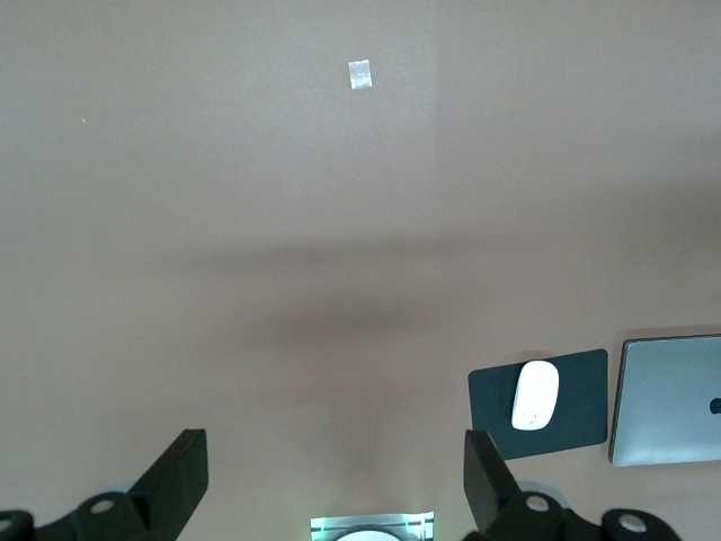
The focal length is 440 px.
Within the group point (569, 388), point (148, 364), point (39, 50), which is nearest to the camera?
point (39, 50)

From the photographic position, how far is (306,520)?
689 millimetres

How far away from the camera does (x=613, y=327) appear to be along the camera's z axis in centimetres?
62.0

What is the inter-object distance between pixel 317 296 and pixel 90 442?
400mm

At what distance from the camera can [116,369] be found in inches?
23.62

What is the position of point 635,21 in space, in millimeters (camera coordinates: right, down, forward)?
(320, -299, 510)

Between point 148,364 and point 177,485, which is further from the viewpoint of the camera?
point 148,364

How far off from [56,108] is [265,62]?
250 mm

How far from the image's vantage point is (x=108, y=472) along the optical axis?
646mm

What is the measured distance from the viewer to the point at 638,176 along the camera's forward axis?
56.2 cm

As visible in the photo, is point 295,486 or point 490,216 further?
point 295,486

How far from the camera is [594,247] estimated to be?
0.586 metres

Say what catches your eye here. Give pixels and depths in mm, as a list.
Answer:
- mouse (534, 395): 622 mm
- laptop (670, 401): 650 mm

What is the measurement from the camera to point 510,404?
0.644 metres

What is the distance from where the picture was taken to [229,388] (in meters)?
0.617

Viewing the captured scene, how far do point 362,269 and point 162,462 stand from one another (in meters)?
0.461

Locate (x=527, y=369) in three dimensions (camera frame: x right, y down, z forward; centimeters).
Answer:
(23.2, 13.3, 61.8)

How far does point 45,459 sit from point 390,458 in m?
0.507
